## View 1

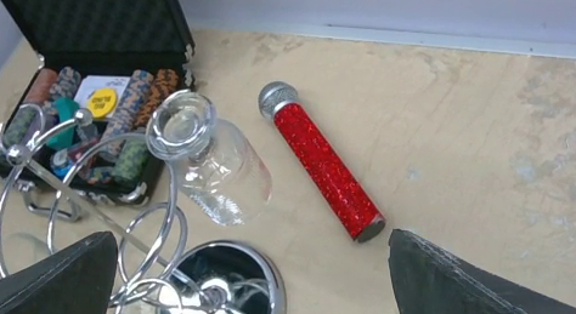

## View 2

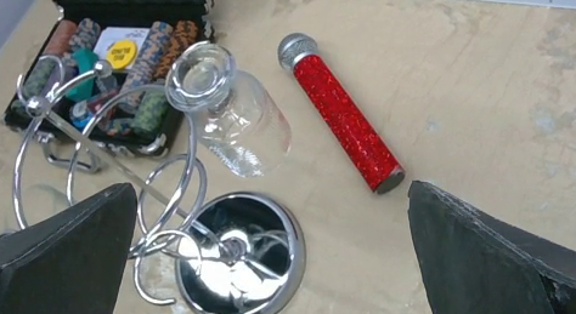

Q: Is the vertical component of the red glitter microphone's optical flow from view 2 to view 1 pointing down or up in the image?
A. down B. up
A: A. down
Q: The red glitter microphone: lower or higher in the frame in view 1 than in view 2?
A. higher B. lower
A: B. lower
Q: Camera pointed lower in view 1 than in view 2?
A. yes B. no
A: B. no
